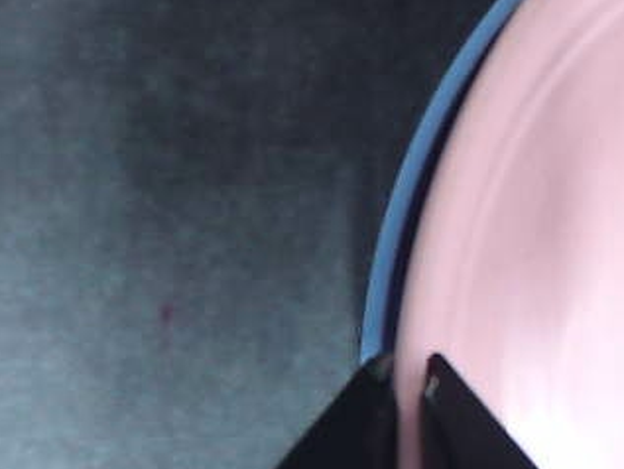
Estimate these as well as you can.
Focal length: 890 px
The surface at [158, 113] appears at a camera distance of 6.4 in.
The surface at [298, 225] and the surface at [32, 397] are 2.1 in apart.
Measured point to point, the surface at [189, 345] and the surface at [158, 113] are 1.7 in apart.
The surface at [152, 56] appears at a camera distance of 6.4 in.
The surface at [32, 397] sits 6.4 in from the camera.
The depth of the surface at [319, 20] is 6.6 in.
